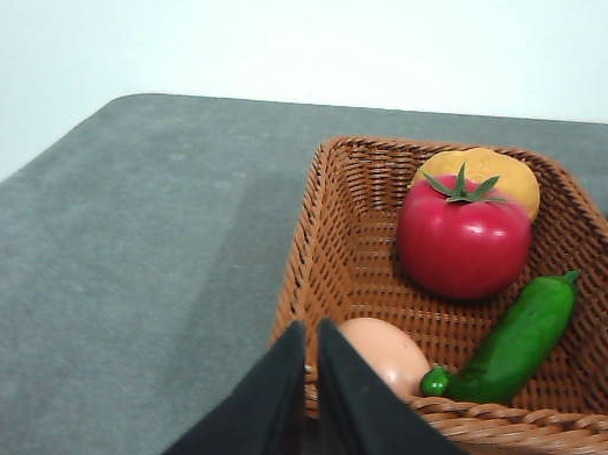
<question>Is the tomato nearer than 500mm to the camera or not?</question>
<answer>Yes</answer>
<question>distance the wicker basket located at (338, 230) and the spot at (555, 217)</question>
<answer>It's about 160mm.</answer>
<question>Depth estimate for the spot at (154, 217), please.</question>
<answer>About 442mm.</answer>
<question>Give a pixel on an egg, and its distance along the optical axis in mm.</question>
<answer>(386, 355), 245mm</answer>
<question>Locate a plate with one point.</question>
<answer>I'd need a view that shows the plate, and this one doesn't.</answer>
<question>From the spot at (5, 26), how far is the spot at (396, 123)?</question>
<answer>Close to 532mm.</answer>
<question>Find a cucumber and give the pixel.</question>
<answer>(513, 338)</answer>
